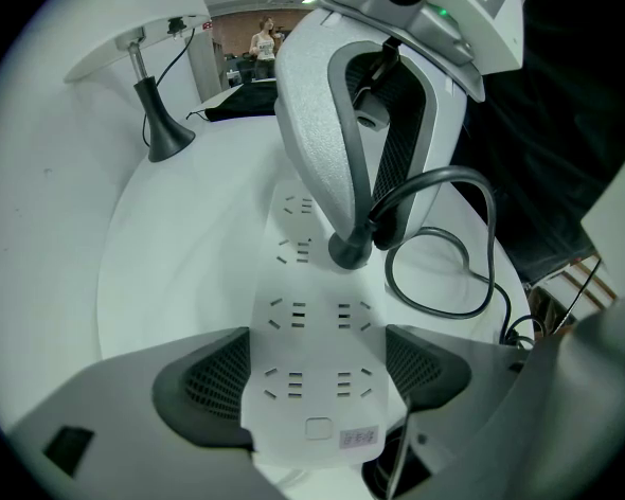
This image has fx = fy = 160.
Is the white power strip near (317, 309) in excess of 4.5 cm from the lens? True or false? true
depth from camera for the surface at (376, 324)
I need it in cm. About 9.6 cm.
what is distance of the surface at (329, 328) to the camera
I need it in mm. The depth is 94 mm.
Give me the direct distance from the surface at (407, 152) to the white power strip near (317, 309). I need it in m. I get 0.109 m.
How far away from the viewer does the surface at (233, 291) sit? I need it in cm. The depth is 12.5 cm.
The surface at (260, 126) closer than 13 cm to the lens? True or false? false
